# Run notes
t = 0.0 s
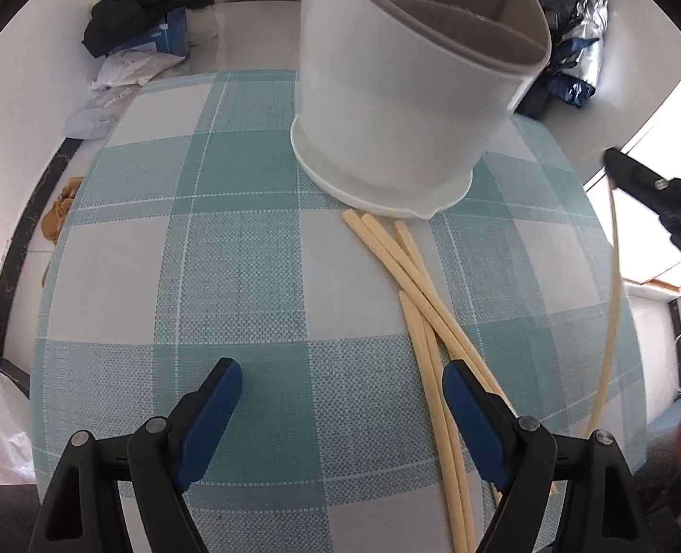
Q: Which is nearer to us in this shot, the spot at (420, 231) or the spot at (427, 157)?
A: the spot at (427, 157)
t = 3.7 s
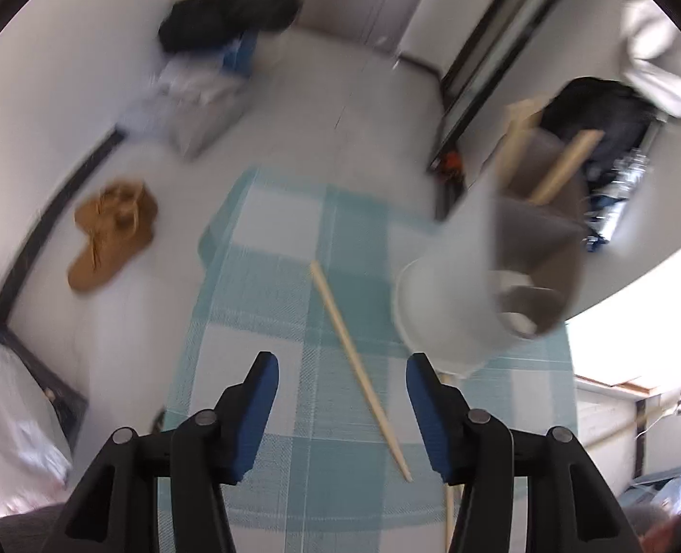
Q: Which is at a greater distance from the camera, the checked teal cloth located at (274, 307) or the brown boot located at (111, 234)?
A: the brown boot
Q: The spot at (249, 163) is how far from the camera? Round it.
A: around 0.85 meters
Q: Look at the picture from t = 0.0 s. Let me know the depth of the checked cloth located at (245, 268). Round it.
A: around 0.14 meters
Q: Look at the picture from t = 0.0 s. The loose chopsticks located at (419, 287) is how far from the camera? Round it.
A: around 0.14 meters
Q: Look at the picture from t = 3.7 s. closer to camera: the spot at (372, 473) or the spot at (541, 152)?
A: the spot at (541, 152)
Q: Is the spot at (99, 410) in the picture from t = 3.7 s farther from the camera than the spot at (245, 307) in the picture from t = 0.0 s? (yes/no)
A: yes
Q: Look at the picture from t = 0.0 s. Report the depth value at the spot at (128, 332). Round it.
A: around 0.11 meters
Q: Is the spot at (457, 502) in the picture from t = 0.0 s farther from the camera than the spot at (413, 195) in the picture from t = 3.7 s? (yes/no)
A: no
